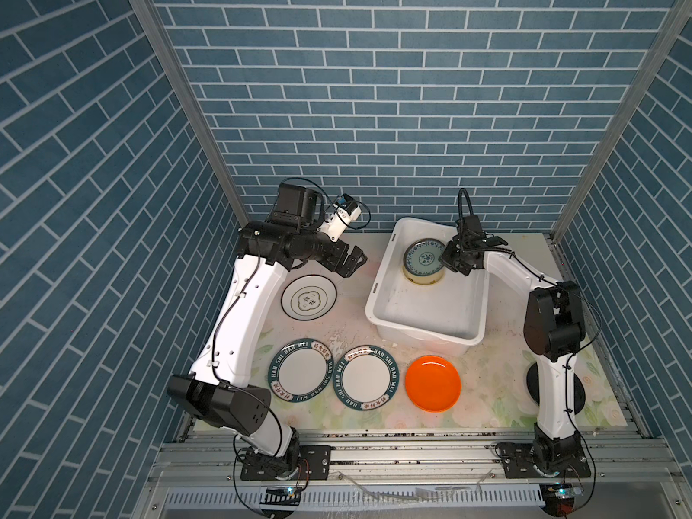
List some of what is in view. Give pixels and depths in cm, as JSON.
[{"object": "aluminium base rail", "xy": [370, 470], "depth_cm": 74.2}, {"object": "white plate thin dark rim", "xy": [310, 296], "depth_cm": 104.8}, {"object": "white plastic bin", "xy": [442, 319], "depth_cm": 100.4}, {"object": "orange plate", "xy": [432, 382], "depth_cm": 87.0}]
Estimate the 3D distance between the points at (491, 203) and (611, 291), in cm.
47.0
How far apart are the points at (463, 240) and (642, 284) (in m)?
0.50
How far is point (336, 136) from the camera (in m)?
0.96
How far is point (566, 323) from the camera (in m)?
0.59
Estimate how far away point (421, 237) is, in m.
1.10
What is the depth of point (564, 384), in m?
0.61
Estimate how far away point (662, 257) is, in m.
0.79
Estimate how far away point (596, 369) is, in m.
0.91
